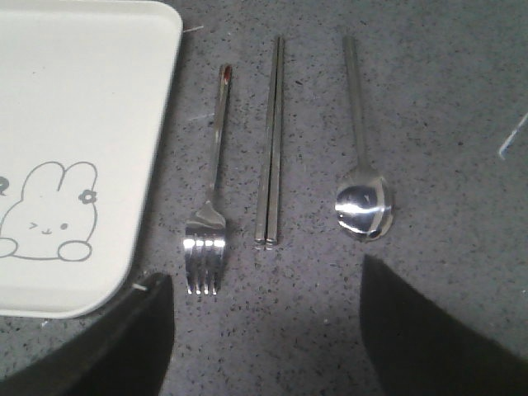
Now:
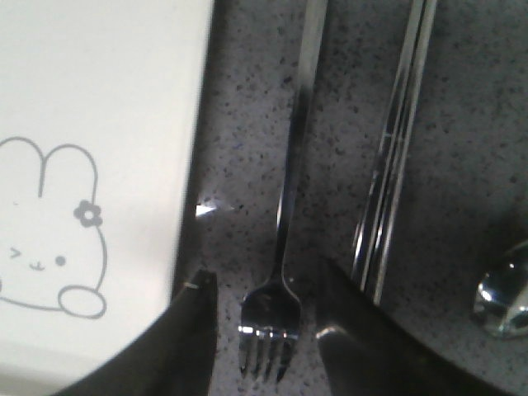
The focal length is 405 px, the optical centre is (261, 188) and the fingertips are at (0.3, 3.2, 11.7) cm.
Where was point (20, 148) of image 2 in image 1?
[51, 167]
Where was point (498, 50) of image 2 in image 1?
[318, 101]
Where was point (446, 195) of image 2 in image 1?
[308, 165]
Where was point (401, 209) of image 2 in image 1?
[283, 175]
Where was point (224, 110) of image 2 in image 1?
[176, 139]
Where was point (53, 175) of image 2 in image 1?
[68, 178]
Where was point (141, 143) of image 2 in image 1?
[126, 156]
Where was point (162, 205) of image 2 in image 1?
[136, 186]
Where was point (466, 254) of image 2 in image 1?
[328, 194]
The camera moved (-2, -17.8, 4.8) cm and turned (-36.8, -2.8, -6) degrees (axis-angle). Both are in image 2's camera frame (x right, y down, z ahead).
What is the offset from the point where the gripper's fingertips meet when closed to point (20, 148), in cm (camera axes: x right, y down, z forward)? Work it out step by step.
Same point in image 1: (51, 167)
Lens distortion: small
With the camera's turn undone = (51, 167) rotated by (36.8, 2.8, 6) degrees = (35, -175)
Disparity in y = -175 - 148 = -323 px
Pixels from centre = -175 - 188 = -363 px
Depth = (focal length * move down - pixels from centre * move ahead) / disparity = (405 * (-17.8) - (-363) * 4.8) / (-323) = (-7209 - (-1742.4)) / (-323) = -5466.6 / (-323) = 16.9 cm
Right of the camera ≈ -9.9 cm
Down from the camera ≈ -1.6 cm
Offset = (right, down, depth) - fingertips = (-9.9, -1.6, 16.9) - (0.3, 3.2, 11.7) = (-10.2, -4.8, 5.2) cm
Would the fingertips close on that exact spot? no
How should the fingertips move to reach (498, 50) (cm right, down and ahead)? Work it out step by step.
Same point in image 1: (318, 101)
Lens distortion: small
With the camera's turn undone = (318, 101) rotated by (36.8, 2.8, 6) degrees = (404, -266)
Disparity in y = -266 - 50 = -316 px
Pixels from centre = -266 - 188 = -454 px
Depth = (focal length * move down - pixels from centre * move ahead) / disparity = (405 * (-17.8) - (-454) * 4.8) / (-316) = (-7209 - (-2179.2)) / (-316) = -5029.8 / (-316) = 15.9 cm
Right of the camera ≈ 9.2 cm
Down from the camera ≈ -5.3 cm
Offset = (right, down, depth) - fingertips = (9.2, -5.3, 15.9) - (0.3, 3.2, 11.7) = (8.9, -8.5, 4.2) cm
Would the fingertips close on that exact spot? no
